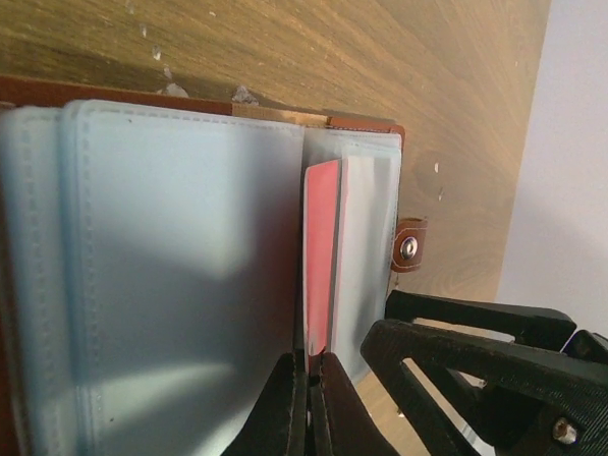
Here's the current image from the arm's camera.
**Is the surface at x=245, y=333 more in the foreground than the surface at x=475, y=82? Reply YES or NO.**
YES

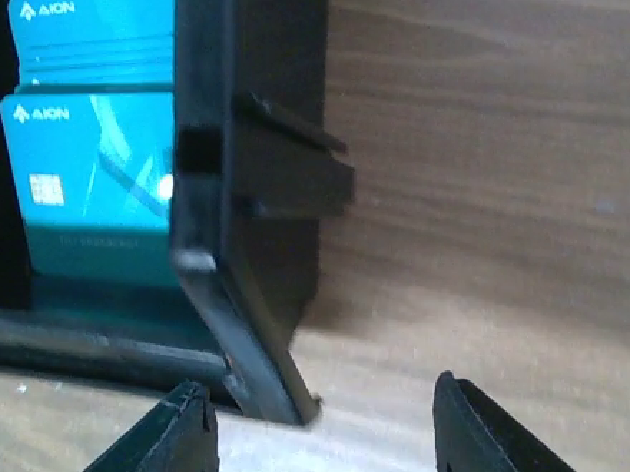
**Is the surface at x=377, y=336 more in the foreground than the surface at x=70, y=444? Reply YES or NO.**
YES

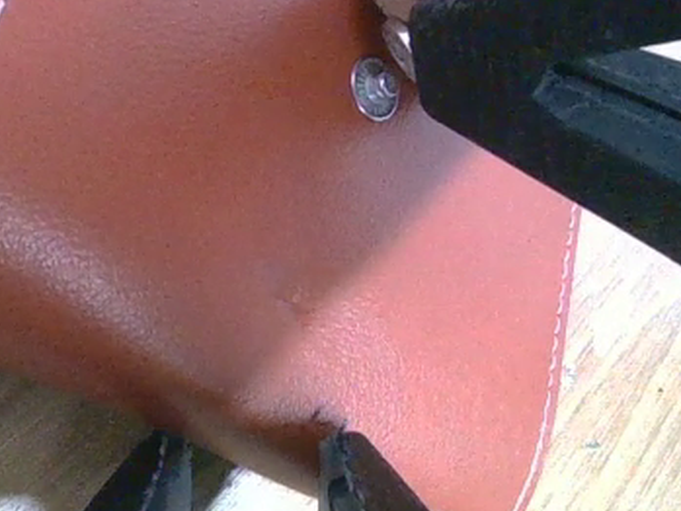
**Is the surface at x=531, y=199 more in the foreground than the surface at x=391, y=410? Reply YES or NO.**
NO

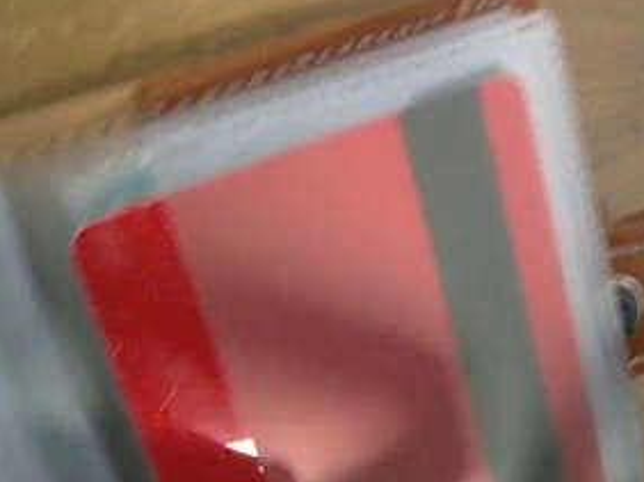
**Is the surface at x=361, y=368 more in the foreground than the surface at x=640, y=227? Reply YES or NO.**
YES

